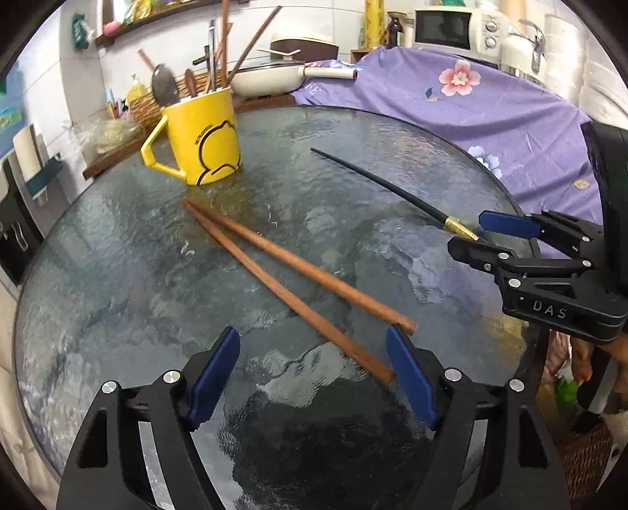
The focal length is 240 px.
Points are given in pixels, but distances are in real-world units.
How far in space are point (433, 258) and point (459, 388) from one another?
4.62 inches

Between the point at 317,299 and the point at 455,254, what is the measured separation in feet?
0.33

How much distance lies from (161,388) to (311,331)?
85 mm

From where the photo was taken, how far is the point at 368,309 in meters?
0.13

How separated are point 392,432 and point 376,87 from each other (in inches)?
34.09

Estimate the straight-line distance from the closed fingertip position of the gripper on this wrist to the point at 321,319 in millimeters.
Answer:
6

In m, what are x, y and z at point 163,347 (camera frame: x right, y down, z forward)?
(-0.093, 0.052, 0.122)

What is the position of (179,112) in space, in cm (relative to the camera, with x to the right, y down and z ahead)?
(-13.7, -15.5, 18.0)

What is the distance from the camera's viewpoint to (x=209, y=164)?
9.30 inches

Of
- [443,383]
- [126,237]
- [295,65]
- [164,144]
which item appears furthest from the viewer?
[295,65]

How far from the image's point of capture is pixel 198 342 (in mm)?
126

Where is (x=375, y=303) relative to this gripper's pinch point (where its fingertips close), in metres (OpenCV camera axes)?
(0.035, -0.012, 0.002)

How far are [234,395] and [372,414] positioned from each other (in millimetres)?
70

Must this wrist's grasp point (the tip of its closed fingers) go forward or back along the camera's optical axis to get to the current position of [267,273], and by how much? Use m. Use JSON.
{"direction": "forward", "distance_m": 0.028}

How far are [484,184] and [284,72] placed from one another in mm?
712

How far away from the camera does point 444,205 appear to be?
20.7cm

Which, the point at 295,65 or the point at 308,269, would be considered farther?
the point at 295,65

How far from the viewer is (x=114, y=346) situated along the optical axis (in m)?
0.12

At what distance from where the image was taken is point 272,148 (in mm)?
312

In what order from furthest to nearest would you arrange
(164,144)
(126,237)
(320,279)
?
1. (164,144)
2. (126,237)
3. (320,279)

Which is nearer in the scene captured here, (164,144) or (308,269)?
(308,269)

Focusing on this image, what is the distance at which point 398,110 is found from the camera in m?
0.60

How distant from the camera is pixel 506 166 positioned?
0.44 m

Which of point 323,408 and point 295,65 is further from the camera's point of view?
point 295,65

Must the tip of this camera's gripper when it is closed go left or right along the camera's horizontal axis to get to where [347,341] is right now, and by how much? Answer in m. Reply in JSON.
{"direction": "right", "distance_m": 0.018}

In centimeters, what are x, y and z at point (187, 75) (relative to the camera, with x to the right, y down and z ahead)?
(-16.4, -24.6, 20.8)

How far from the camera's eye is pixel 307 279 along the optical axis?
0.506ft
